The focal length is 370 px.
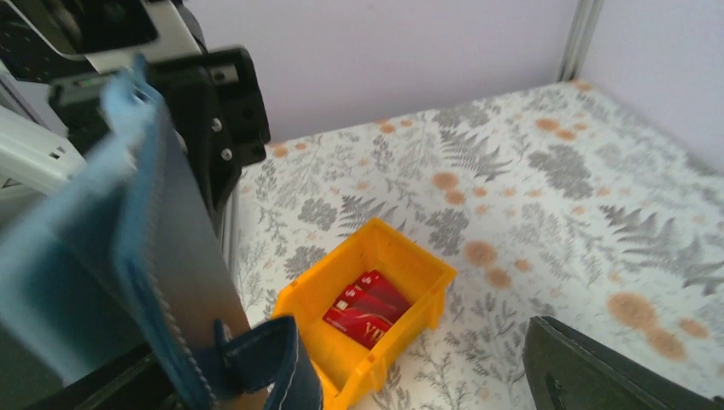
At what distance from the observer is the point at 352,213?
0.550 m

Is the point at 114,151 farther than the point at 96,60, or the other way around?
the point at 96,60

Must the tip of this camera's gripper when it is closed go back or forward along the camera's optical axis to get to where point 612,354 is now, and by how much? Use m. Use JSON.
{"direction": "back", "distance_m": 0.026}

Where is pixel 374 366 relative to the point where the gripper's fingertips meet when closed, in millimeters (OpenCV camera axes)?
(7, 104, 223)

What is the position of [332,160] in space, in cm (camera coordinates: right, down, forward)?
(-5.4, -8.4, 64.3)

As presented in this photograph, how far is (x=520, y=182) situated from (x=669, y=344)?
0.268 m

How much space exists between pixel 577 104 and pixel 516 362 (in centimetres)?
52.9

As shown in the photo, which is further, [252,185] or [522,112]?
[522,112]

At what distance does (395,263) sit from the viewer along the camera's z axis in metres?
0.440

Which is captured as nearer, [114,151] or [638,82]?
[114,151]

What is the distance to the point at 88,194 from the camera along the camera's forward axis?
69 mm

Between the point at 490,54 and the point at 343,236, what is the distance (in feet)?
1.576

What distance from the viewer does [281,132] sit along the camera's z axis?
73.9 cm

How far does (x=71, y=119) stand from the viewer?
17.4 centimetres

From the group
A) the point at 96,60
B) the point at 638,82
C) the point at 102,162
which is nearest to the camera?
the point at 102,162

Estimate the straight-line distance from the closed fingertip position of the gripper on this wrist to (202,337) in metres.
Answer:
0.041

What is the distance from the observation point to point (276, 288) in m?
0.471

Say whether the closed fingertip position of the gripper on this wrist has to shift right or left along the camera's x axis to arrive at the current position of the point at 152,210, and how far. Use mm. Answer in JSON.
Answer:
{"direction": "left", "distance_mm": 42}

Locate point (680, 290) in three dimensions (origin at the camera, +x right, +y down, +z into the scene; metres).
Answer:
(0.360, 0.094, 0.412)

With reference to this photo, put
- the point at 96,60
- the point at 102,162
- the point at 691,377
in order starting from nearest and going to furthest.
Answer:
the point at 102,162 < the point at 96,60 < the point at 691,377

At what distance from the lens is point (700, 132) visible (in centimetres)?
54.6

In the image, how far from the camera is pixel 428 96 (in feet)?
2.463

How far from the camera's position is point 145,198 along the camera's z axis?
0.069 metres

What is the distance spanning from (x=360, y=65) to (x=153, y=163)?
64.9cm

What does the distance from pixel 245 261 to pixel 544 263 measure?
0.393 meters

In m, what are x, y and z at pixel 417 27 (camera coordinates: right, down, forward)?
(0.097, -0.321, 0.650)

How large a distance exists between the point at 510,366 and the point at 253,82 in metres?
0.359
